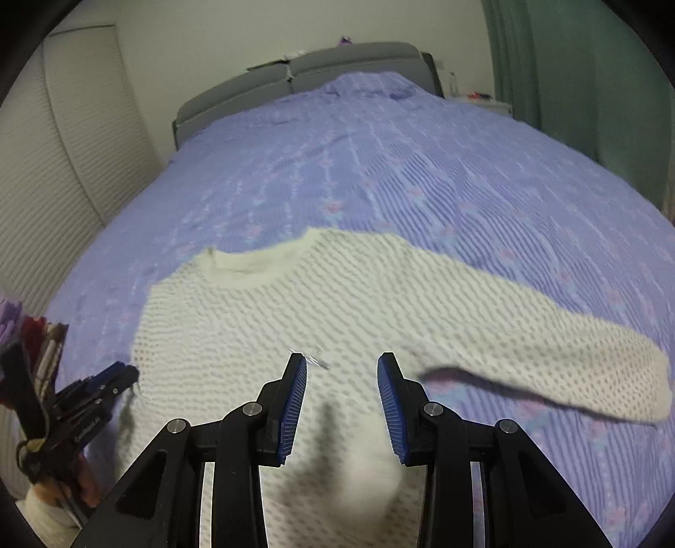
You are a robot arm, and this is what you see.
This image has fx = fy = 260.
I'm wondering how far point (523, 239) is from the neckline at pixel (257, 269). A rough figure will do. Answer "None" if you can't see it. 27 centimeters
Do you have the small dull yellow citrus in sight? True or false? False
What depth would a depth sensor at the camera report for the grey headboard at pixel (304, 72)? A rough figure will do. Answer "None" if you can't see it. 121 centimeters
